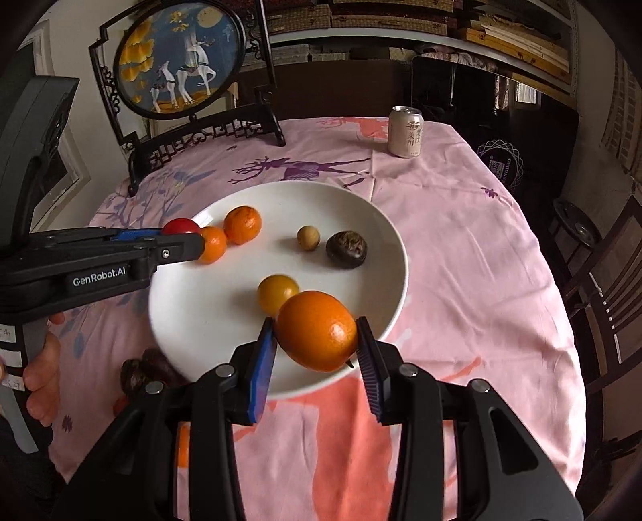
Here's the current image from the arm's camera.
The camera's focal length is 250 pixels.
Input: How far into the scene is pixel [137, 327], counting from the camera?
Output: About 21.7 centimeters.
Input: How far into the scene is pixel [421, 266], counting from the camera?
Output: About 23.8 centimeters.
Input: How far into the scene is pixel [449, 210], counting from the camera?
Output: About 29.0 centimeters.
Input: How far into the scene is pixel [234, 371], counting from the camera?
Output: About 7.4 centimeters.
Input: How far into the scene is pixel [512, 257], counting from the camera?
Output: About 22.3 centimeters.
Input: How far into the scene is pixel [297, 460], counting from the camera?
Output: About 13.6 centimeters.
